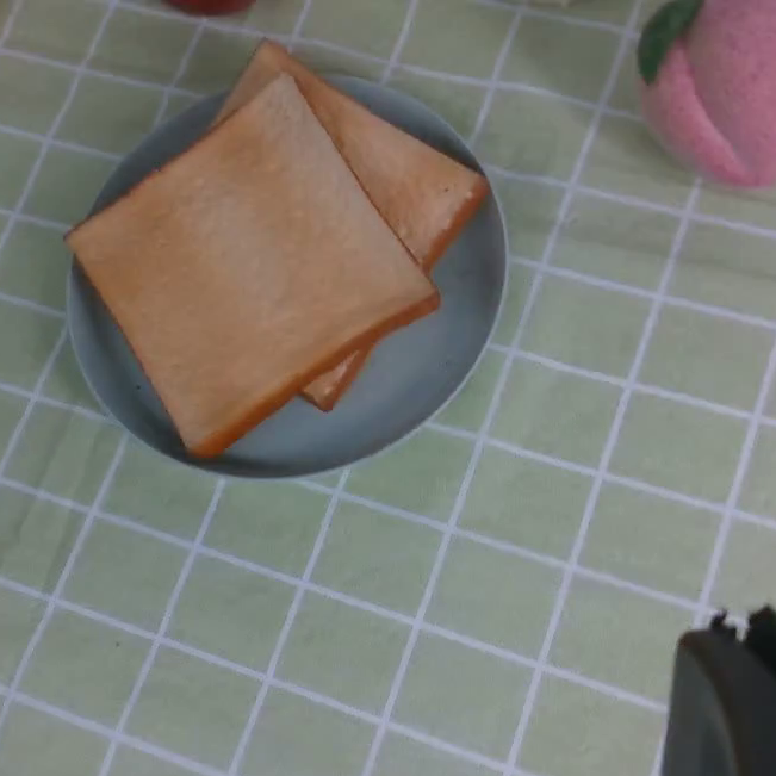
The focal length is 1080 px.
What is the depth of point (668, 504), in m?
0.405
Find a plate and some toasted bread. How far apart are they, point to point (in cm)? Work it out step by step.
Plate: pixel (308, 439), depth: about 43.9 cm
Toasted bread: pixel (249, 266), depth: about 42.7 cm
Offset across the image: about 7.2 cm
Depth offset = 43.9 - 42.7 = 1.2 cm
Total distance = sqrt(offset across the image^2 + depth offset^2) = sqrt(7.2^2 + 1.2^2) = 7.3 cm
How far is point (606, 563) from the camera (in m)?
0.404
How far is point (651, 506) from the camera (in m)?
0.406
